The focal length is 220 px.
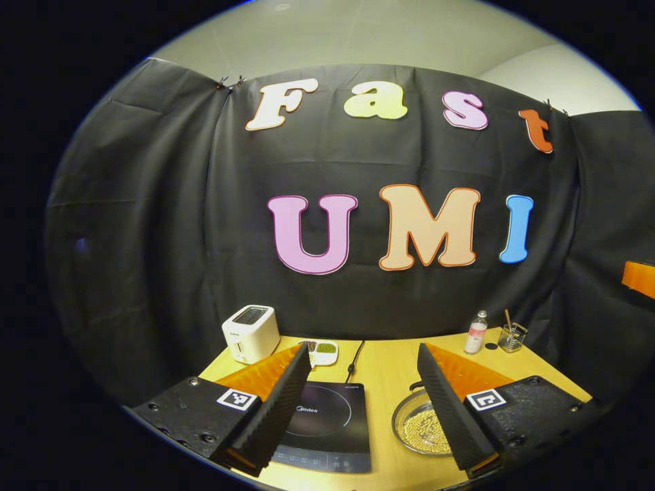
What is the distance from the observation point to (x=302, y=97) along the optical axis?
2.186 ft

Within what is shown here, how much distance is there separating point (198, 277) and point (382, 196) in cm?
74.3

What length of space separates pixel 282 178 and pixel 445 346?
85.4cm

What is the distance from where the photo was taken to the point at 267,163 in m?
0.694

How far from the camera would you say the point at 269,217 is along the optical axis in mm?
702

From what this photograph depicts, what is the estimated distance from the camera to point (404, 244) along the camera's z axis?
637 mm

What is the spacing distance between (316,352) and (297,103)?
1014mm

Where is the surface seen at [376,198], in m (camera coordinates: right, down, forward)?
(0.146, -0.164, 0.644)

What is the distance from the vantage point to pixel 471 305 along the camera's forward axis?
0.631m

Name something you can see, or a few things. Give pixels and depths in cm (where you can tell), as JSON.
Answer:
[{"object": "white toaster", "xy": [250, 333], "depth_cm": 54.2}, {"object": "glass holder", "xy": [512, 337]}, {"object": "small bottle", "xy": [476, 333], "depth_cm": 50.6}, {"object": "light wooden table", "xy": [385, 382], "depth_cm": 47.3}, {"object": "induction cooktop", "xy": [327, 426]}, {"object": "plain pale ceiling", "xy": [364, 35]}]

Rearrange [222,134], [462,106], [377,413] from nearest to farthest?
[377,413] → [462,106] → [222,134]

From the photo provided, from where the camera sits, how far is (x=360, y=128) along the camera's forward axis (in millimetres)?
640

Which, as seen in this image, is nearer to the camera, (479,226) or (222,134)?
(479,226)

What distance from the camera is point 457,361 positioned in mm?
97

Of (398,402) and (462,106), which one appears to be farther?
(462,106)

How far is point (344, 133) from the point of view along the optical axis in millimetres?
649

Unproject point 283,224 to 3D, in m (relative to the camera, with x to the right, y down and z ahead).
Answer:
(-0.144, -0.078, 0.695)

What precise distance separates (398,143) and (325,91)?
39.5 cm
